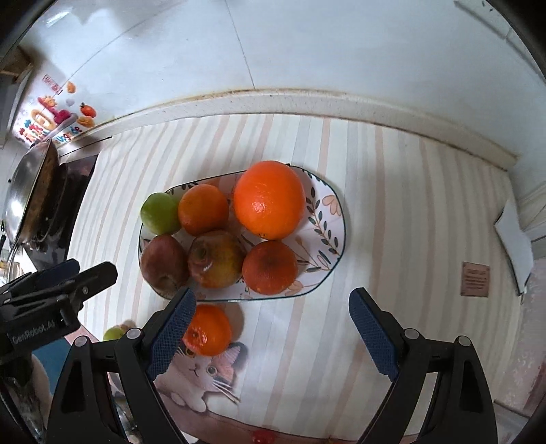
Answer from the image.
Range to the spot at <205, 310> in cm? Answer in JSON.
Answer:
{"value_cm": 21.6}
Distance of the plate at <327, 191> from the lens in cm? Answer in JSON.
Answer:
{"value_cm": 23.9}
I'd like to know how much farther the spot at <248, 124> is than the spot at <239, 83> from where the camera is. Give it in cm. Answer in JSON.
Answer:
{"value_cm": 4.5}
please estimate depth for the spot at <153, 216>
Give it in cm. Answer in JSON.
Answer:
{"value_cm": 23.4}
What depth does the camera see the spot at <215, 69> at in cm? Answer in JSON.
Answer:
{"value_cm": 24.9}
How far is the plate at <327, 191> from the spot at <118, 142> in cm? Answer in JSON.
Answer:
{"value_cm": 50.7}
